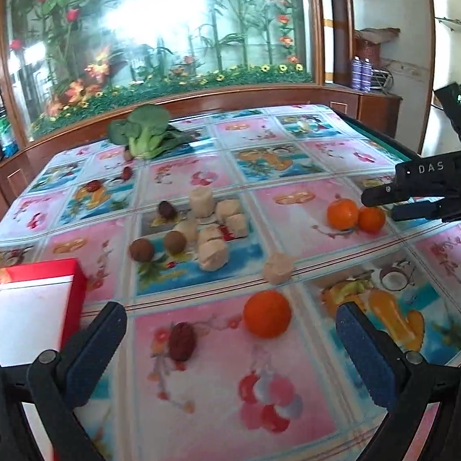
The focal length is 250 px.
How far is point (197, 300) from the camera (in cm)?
19.9
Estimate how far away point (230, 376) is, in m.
0.15
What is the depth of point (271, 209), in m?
0.28
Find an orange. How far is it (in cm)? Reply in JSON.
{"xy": [268, 311], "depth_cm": 15.9}
